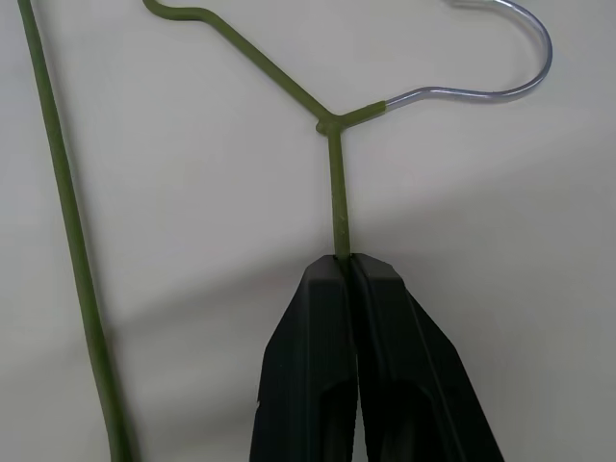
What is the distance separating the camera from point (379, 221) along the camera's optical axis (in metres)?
0.105

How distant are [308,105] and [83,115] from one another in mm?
70

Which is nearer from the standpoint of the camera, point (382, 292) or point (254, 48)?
point (382, 292)

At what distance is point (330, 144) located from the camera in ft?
0.362

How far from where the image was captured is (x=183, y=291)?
0.101 metres

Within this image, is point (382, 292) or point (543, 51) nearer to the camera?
point (382, 292)

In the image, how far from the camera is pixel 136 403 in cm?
9.5

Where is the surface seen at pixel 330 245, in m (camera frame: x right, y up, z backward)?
(0.007, -0.004, -0.106)

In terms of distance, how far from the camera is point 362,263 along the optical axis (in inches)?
3.36

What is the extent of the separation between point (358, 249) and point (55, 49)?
118 mm

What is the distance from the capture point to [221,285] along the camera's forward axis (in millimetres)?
101

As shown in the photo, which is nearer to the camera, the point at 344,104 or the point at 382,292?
the point at 382,292

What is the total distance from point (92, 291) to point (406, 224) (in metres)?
0.087

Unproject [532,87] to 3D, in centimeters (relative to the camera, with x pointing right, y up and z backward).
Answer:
(7.0, 4.5, -11.6)

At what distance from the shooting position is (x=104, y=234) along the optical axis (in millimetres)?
106

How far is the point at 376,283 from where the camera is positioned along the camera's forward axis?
74mm

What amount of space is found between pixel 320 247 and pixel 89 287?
0.063 meters

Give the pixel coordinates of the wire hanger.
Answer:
(336,207)
